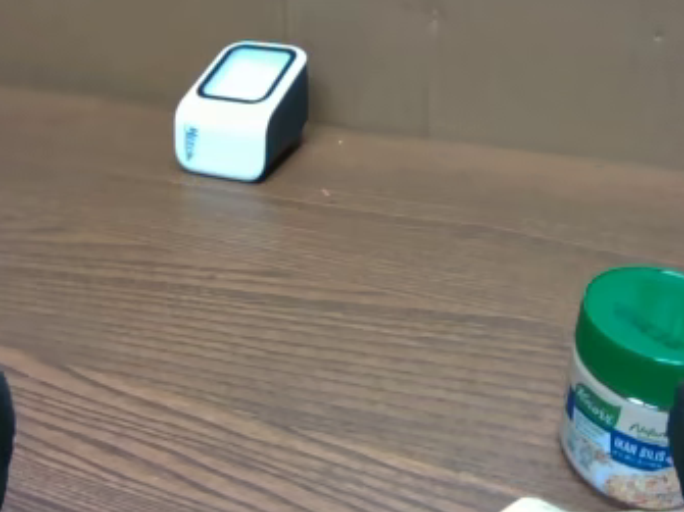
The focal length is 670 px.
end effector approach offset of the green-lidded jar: 120 millimetres.
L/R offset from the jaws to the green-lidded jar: Right: 110 millimetres.
